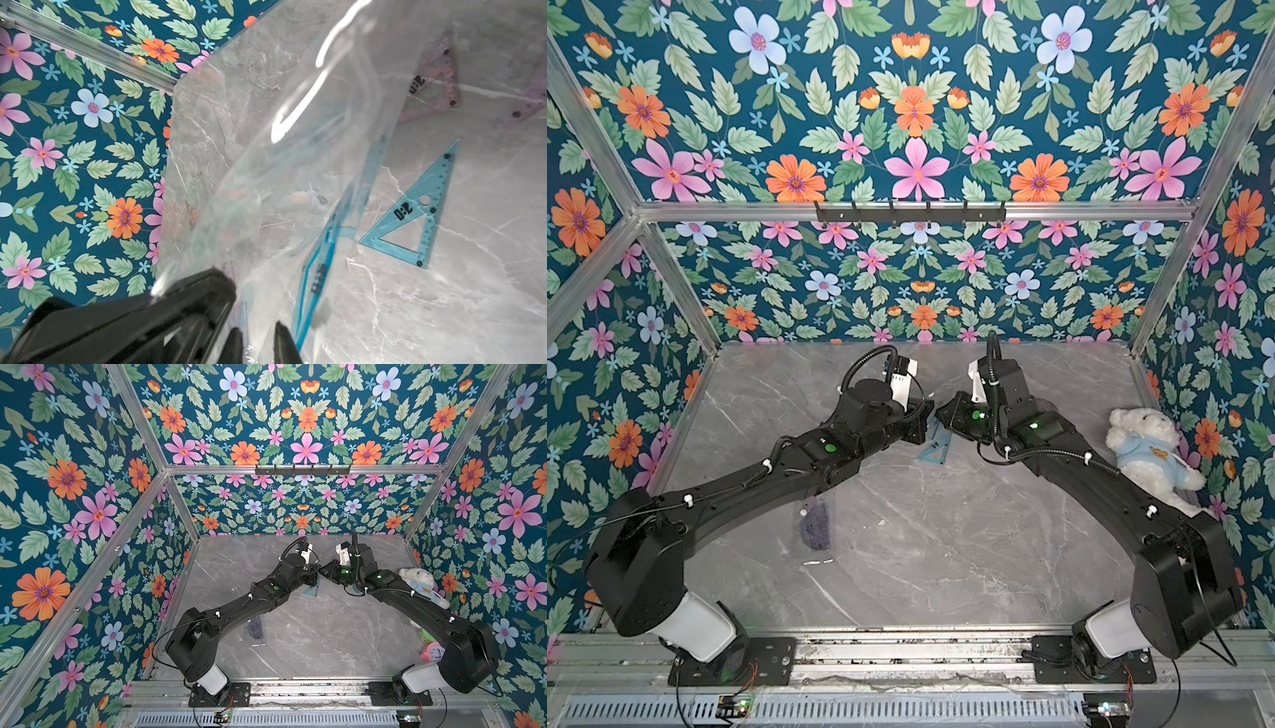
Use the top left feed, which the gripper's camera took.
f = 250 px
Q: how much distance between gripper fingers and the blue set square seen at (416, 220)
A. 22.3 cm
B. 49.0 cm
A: A
